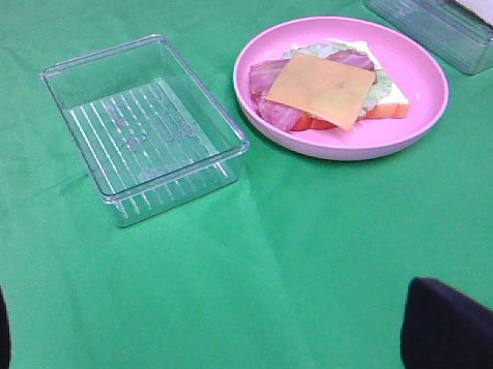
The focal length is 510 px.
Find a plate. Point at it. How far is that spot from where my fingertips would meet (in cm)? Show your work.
Where the fingertips would meet: at (204, 317), depth: about 12.1 cm
Plate: at (411, 66), depth: about 54.4 cm
Forward = object depth - fingertip depth = 54.4 - 12.1 = 42.3 cm
Right of the fingertips: about 21.9 cm
Down from the fingertips: about -15.5 cm
Distance = sqrt(forward^2 + right^2 + down^2) = sqrt(42.3^2 + 21.9^2 + (-15.5)^2) = 50.1 cm
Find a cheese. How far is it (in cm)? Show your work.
Position in the image: (328, 89)
Edge pixels: (282, 70), (363, 102)
Apparent size = sqrt((363 - 282)^2 + (102 - 70)^2) = 87 px
Real size: about 8.6 cm
Depth = focal length * real size / apparent size = 510 * 8.6 / 87 = 50.4 cm
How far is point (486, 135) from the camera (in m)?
0.499
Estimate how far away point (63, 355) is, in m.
0.369
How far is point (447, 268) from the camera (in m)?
0.407
